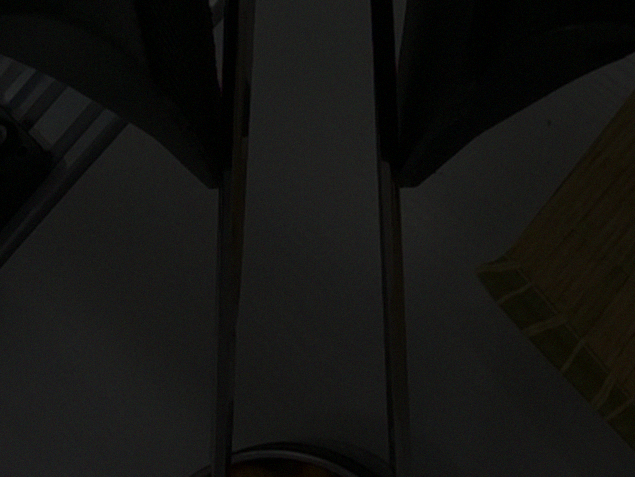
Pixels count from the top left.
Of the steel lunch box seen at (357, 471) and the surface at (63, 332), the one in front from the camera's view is the steel lunch box seen at (357, 471).
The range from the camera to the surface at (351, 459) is 9.5 inches.
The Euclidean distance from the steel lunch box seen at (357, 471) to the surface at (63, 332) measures 7.4 inches.
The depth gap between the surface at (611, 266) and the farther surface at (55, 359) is 3.2 inches.
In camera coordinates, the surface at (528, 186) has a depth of 11.5 inches.
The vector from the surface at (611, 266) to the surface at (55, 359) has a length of 10.7 inches.
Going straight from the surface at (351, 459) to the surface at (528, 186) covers 5.7 inches.
